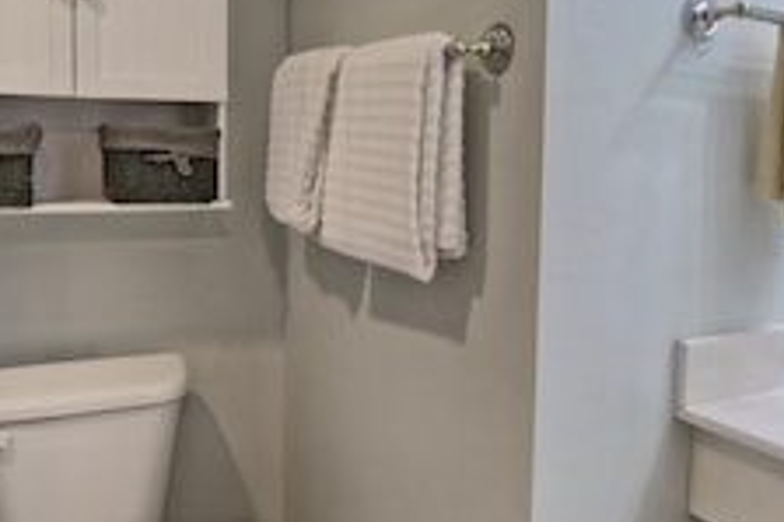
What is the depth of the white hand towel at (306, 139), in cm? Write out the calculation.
Edge pixels: (312, 48), (283, 226)
Physical size ≈ 36.0 cm
Size in pixels = √((312 - 283)² + (226 - 48)²) = 180 px
Focal length ≈ 810 px
Distance = focal length · physical size / size in pixels = 810 · 36.0 / 180 = 162.0 cm
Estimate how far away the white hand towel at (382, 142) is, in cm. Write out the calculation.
Edge pixels: (416, 34), (416, 281)
Physical size ≈ 39.5 cm
Size in pixels = 281 - 34 = 247 px
Distance = focal length · physical size / size in pixels = 810 · 39.5 / 247 = 129.5 cm
